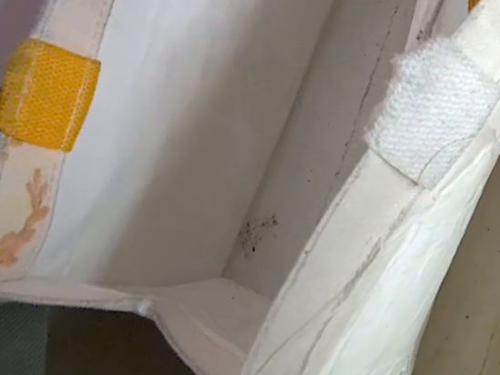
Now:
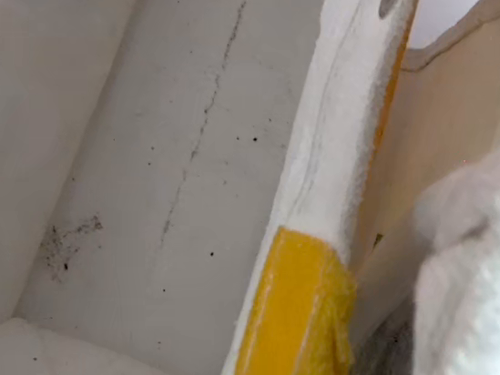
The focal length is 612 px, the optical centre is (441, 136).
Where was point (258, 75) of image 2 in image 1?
hidden
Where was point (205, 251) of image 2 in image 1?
hidden
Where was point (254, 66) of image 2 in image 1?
hidden
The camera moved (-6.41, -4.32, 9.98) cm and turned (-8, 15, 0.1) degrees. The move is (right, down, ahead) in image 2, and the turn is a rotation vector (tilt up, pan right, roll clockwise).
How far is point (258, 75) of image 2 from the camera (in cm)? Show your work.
Match in image 1: hidden, so can't triangulate
Estimated depth: about 33.9 cm
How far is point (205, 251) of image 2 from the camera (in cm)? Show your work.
Match in image 1: hidden, so can't triangulate
Estimated depth: about 32.4 cm
